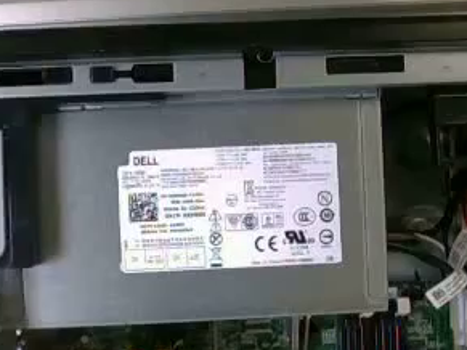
Please work out how wide the power supply at column 193, row 235 is.
7.7 cm
